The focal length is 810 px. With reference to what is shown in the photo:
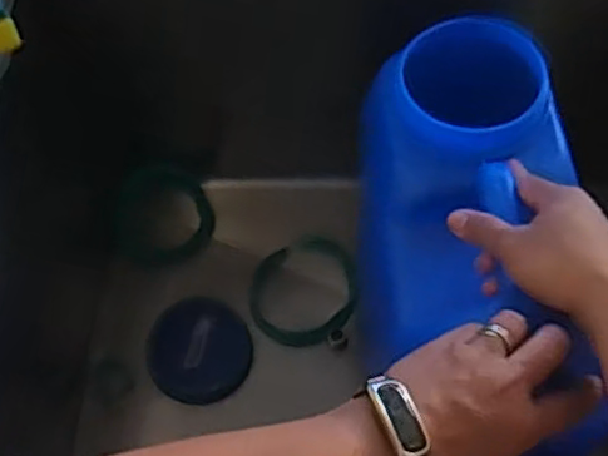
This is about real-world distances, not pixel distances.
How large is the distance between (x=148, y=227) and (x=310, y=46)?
310 mm

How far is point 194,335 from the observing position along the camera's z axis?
0.944 metres

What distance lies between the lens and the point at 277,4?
970 mm

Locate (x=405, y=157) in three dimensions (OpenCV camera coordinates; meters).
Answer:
(0.077, -0.054, 0.619)

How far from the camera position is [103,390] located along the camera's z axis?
3.002 feet

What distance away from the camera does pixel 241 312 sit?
39.13 inches

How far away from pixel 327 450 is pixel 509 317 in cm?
14.2

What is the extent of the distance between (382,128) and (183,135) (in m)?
0.430

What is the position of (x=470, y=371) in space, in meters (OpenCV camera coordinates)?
(0.092, 0.079, 0.449)

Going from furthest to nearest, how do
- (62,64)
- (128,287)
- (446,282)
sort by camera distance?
1. (128,287)
2. (62,64)
3. (446,282)

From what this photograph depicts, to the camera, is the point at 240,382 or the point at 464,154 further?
the point at 240,382

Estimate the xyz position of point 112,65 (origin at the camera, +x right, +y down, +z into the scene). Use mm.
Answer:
(-206, -174, 863)

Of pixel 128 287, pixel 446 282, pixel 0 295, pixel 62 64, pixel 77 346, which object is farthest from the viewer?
pixel 128 287

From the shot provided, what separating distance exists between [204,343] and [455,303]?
1.400 feet

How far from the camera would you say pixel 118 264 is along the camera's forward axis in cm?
102.5

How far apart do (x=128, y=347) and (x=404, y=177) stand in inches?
19.05

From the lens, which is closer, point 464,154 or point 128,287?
point 464,154

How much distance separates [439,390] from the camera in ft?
1.458

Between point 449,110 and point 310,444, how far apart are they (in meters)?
0.300

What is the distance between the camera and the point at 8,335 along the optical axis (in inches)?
28.82

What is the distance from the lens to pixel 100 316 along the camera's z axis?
0.977 meters

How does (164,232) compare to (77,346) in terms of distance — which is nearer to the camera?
(77,346)

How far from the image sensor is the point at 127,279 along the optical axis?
1.027 meters
